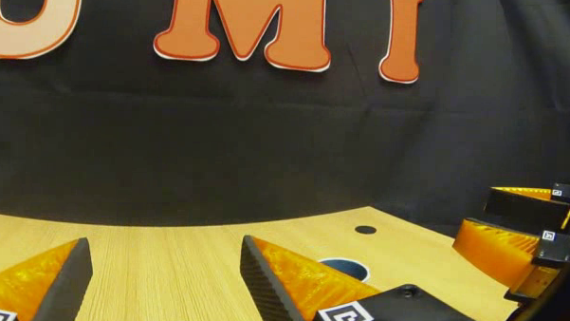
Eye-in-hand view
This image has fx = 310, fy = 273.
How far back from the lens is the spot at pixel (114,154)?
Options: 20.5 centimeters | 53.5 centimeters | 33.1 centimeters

53.5 centimeters

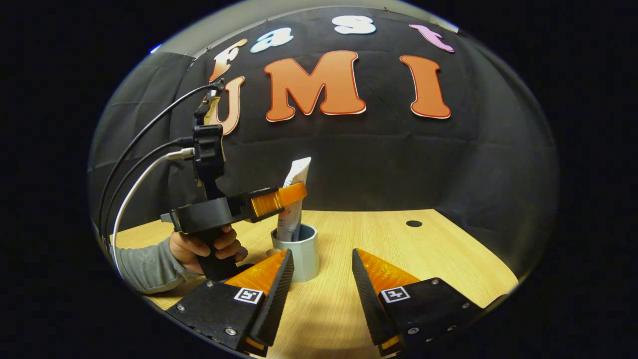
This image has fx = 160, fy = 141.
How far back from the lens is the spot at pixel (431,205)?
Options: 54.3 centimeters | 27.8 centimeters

54.3 centimeters

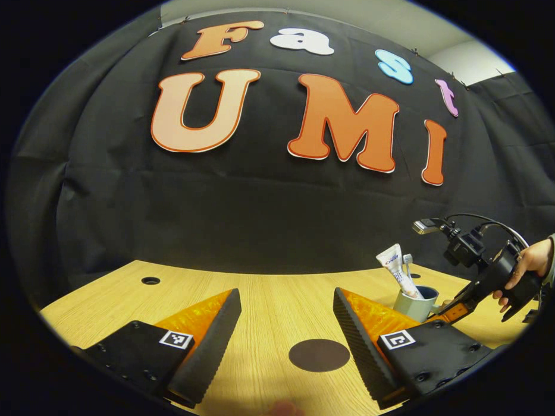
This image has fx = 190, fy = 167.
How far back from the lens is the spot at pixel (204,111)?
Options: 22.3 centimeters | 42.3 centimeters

42.3 centimeters

